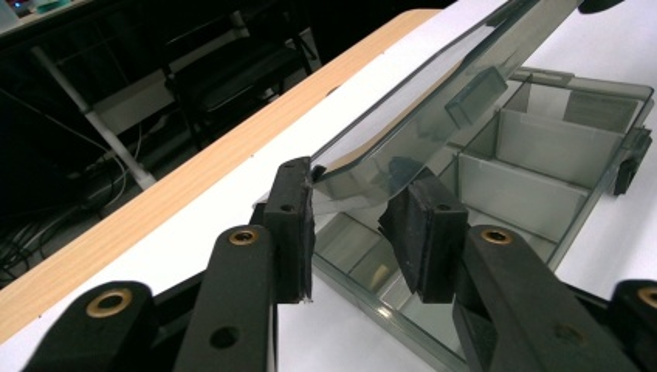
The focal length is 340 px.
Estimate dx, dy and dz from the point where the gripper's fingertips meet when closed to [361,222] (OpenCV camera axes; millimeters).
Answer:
(13, 23, 117)

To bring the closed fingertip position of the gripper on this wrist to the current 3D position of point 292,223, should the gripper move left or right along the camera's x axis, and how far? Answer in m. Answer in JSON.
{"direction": "left", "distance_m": 0.018}

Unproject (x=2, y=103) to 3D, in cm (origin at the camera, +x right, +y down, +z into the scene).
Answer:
(-127.5, -32.5, 130.7)

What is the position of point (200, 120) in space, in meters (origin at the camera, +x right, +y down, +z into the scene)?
(-0.408, -0.211, 1.068)

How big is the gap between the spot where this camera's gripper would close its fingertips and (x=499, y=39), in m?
0.07

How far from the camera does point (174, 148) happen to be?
1752mm

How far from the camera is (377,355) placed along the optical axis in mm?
168

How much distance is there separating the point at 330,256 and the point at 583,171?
0.530 ft

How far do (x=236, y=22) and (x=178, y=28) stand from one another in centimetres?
67.8

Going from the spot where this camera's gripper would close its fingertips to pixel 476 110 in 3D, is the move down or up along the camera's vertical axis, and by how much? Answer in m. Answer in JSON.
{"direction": "up", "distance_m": 0.028}

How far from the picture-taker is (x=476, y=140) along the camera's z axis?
0.20m

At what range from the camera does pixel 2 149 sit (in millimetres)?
1243

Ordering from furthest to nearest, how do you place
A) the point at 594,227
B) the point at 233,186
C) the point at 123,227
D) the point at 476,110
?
the point at 123,227, the point at 233,186, the point at 594,227, the point at 476,110

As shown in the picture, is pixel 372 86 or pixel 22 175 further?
pixel 22 175

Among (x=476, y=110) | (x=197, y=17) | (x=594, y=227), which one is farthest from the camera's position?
(x=197, y=17)

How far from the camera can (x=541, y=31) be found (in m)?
0.13

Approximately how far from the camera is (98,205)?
153.8 centimetres

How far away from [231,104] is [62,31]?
0.43 meters

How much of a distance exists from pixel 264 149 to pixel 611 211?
0.871 feet

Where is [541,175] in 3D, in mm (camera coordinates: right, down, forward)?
(139, -7, 218)

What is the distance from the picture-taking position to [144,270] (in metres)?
0.25

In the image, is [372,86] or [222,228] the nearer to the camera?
[222,228]

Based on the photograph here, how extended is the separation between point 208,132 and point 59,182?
844 mm

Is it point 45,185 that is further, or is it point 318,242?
point 45,185

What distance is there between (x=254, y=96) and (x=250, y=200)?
2.927 feet

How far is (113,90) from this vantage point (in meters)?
1.42

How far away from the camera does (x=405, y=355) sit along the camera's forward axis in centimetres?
16.4
